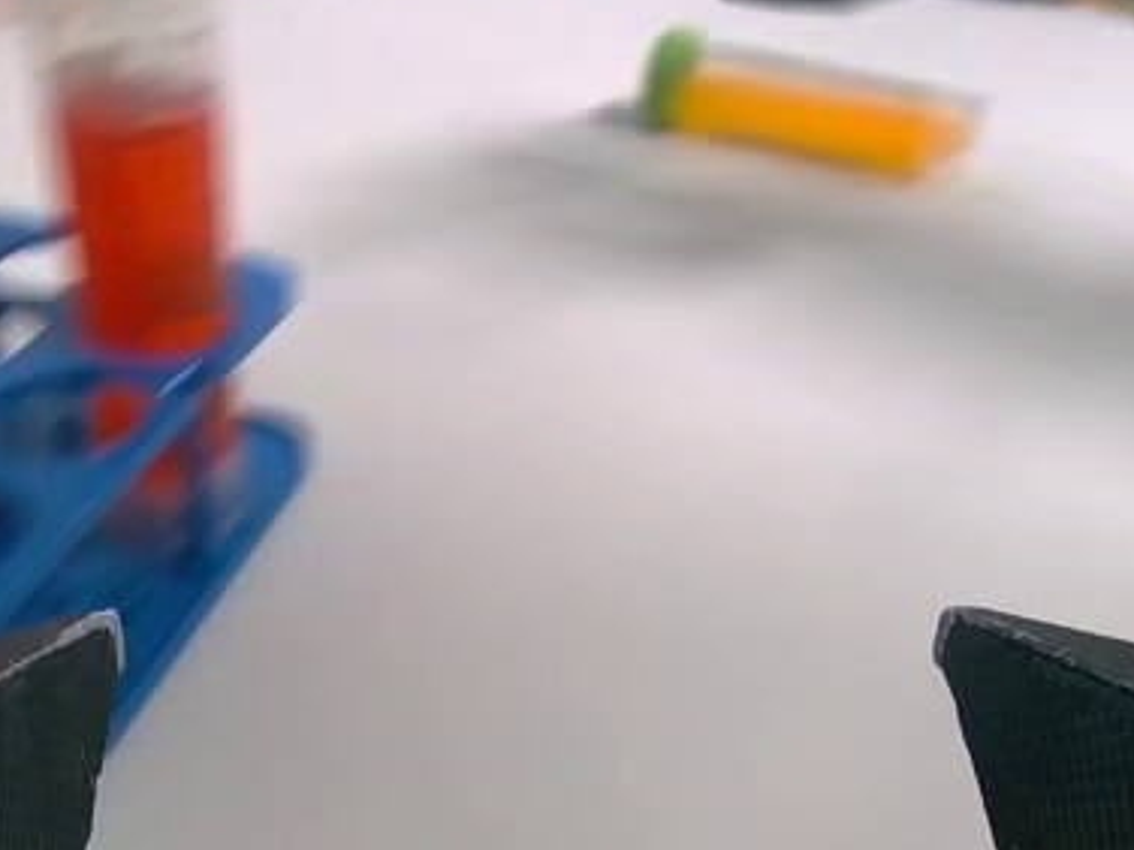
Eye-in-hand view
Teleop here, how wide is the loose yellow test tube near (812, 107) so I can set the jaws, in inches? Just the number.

1.2

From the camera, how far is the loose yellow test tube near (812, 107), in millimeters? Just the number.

419

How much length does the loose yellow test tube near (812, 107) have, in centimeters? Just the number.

11.4

